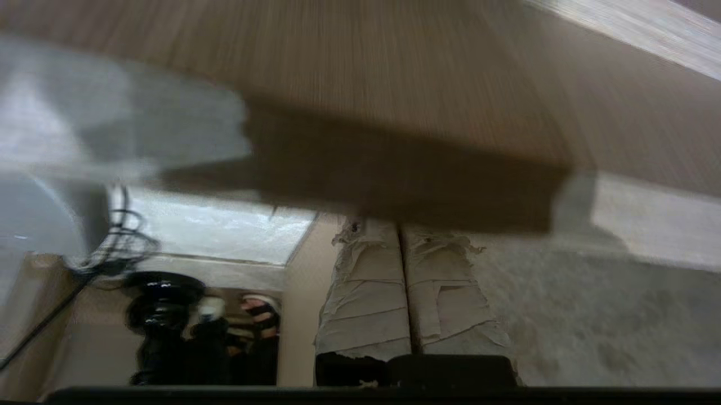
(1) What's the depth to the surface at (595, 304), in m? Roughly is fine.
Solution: about 0.37 m
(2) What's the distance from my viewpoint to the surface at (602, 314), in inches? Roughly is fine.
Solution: about 14 in
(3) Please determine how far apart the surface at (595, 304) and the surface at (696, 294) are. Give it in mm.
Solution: about 87 mm
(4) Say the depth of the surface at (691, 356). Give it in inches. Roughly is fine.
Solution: about 12 in
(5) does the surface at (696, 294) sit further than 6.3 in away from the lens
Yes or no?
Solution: yes
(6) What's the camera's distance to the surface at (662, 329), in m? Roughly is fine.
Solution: about 0.32 m
